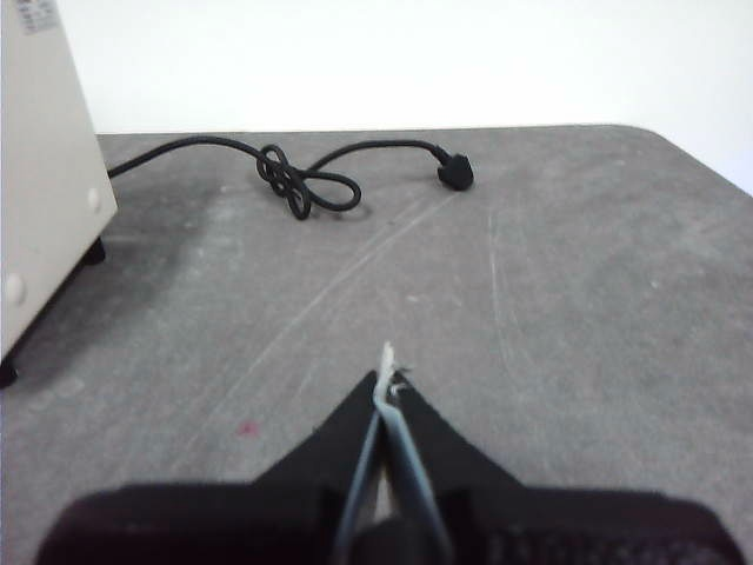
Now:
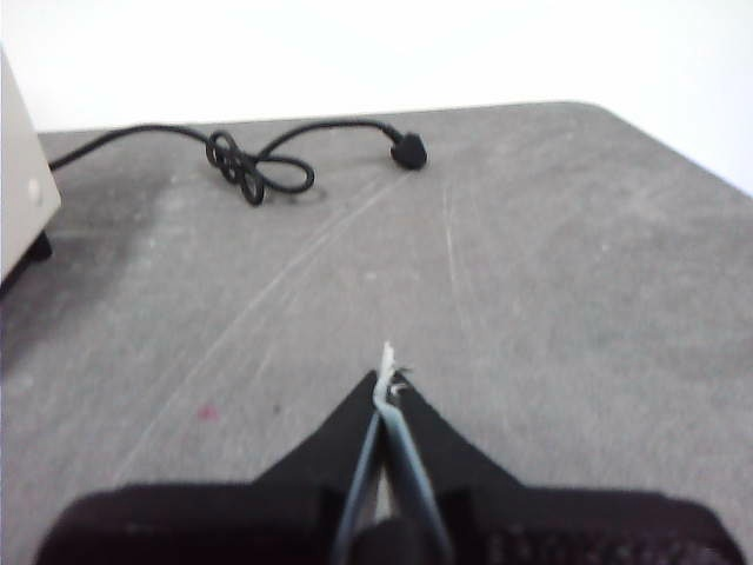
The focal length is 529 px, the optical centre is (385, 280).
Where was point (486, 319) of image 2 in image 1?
[529, 352]
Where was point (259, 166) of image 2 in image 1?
[306, 182]
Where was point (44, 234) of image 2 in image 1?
[99, 239]
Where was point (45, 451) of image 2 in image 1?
[92, 456]
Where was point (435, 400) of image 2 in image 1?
[474, 434]
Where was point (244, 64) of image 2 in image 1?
[297, 78]
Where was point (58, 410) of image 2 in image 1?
[106, 415]
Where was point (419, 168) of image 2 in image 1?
[465, 190]
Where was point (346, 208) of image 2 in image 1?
[390, 227]
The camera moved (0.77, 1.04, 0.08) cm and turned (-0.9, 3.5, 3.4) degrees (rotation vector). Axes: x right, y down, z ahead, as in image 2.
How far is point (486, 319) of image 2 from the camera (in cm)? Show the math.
Same point in image 1: (529, 352)
Lens distortion: small
With the camera's turn undone = (529, 352) rotated by (0.9, -3.5, -3.4) degrees = (498, 335)
Disparity in y = 335 − 319 = 16 px
Pixels from centre = 335 − 280 = 55 px
Depth = (focal length × move down − pixels from centre × move ahead) / disparity = (529 × 1.04 − 55 × 0.08) / 16 = (550.16 − 4.4) / 16 = 545.76 / 16 = 34.1 cm
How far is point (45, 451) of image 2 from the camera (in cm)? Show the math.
Same point in image 1: (92, 456)
Lens distortion: small
With the camera's turn undone = (92, 456) rotated by (0.9, -3.5, -3.4) degrees = (61, 472)
Disparity in y = 472 − 451 = 21 px
Pixels from centre = 472 − 280 = 192 px
Depth = (focal length × move down − pixels from centre × move ahead) / disparity = (529 × 1.04 − 192 × 0.08) / 21 = (550.16 − 15.36) / 21 = 534.8 / 21 = 25.5 cm
